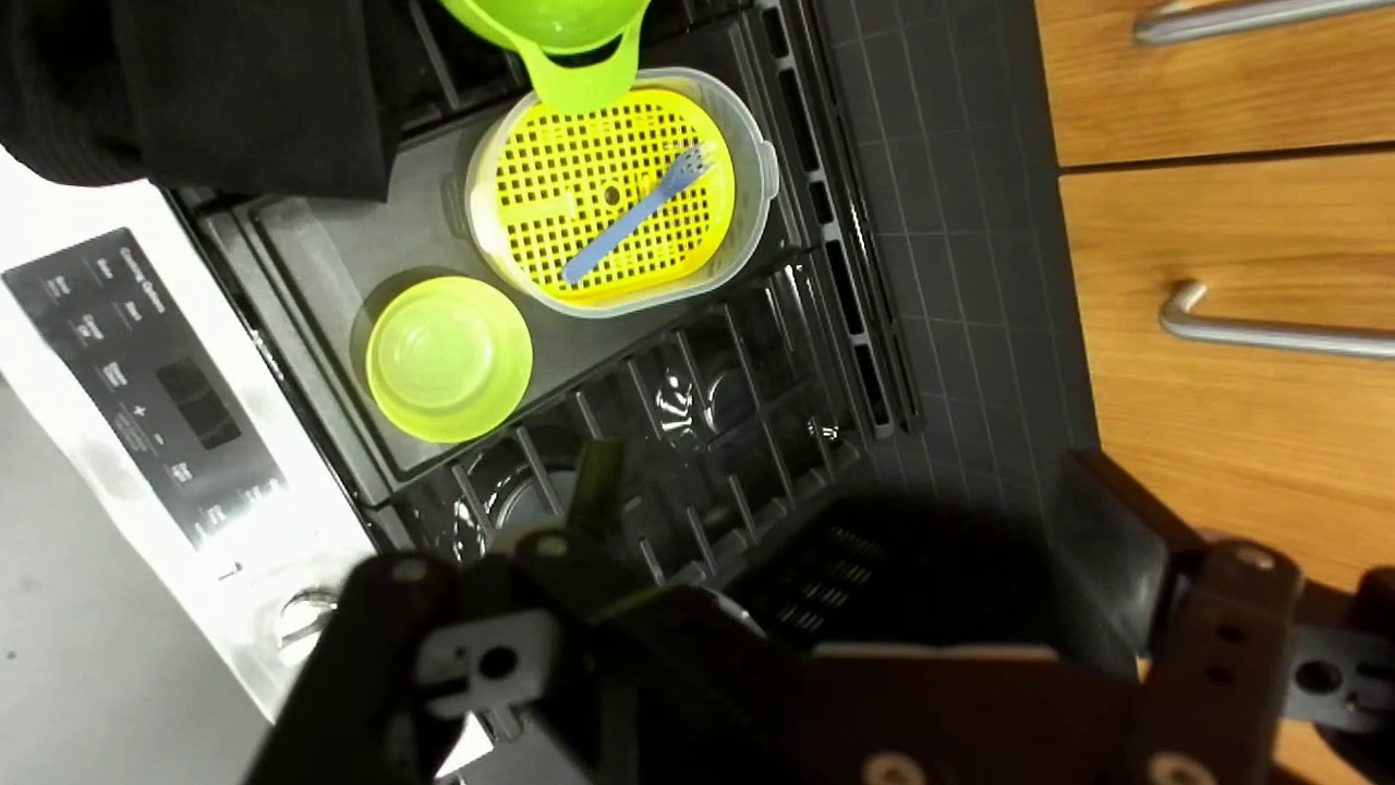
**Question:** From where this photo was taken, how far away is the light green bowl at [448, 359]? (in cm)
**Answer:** 60.8 centimeters

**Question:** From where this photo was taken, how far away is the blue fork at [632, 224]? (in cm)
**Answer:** 65.7 centimeters

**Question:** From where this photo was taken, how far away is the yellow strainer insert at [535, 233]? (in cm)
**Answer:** 61.2 centimeters

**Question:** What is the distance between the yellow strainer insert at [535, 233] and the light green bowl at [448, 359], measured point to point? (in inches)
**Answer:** 4.6 inches

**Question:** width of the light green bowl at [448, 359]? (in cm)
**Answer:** 12.1 centimeters

